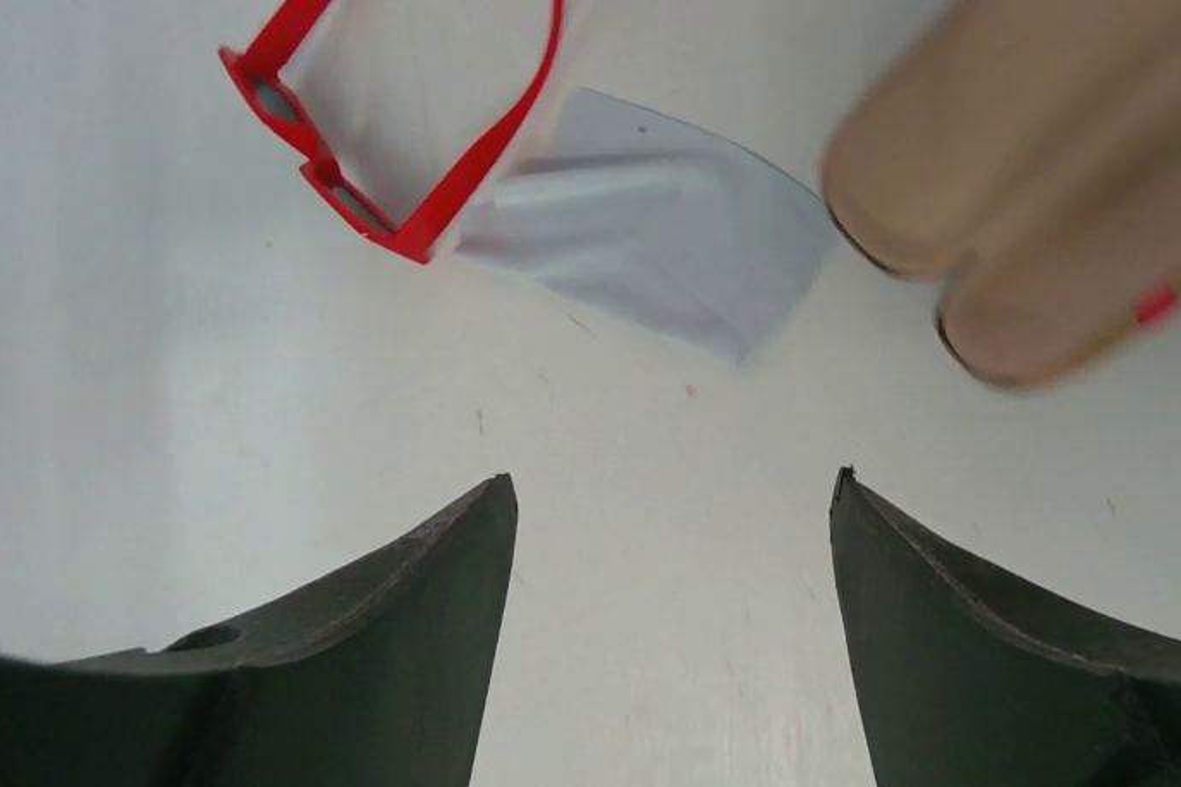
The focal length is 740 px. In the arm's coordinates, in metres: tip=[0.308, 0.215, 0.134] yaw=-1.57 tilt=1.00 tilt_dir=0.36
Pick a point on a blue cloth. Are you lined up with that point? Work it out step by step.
Blue cloth: pixel (648, 225)
Spot straight below the gripper: (842, 467)
Gap right in the image ≈ -0.076 m
Gap up in the image ≈ 0.093 m
Image right, in the arm's axes = (cos(yaw), sin(yaw)) = (cos(-1.57), sin(-1.57)) = (0.001, -1.000)
Image up, in the arm's axes = (-sin(yaw), cos(yaw)) = (1.000, 0.001)
Move = gap right · image right + gap up · image up = -0.076 · (0.001, -1.000) + 0.093 · (1.000, 0.001) = (0.093, 0.076) m
Target = tip + move = (0.308, 0.215) + (0.093, 0.076) = (0.401, 0.291) m
Distance to move = √(0.093² + 0.076²) = 0.120 m
Lined up (within 0.02 m)? 0.120 ≥ 0.02, so no
